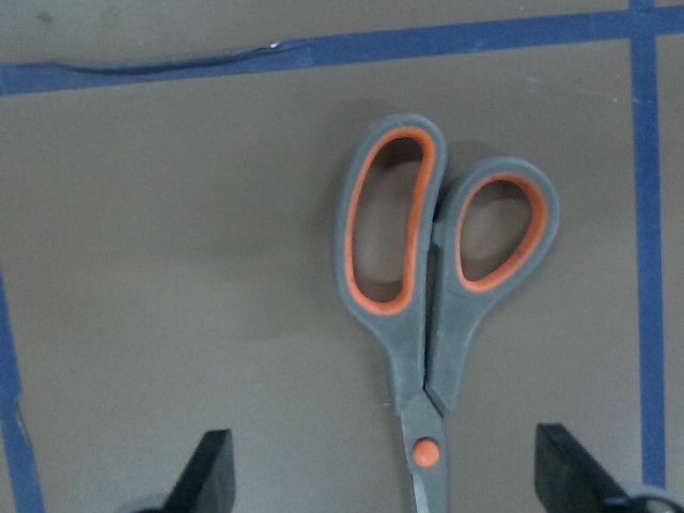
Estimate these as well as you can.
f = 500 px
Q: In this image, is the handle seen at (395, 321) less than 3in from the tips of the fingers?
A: Yes.
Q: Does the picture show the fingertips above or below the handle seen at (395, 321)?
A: Below.
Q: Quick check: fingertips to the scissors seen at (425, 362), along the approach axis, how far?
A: 2.1cm.
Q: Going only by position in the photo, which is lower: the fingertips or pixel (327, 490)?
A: Pixel (327, 490).
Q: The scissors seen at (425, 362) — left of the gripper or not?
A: No.
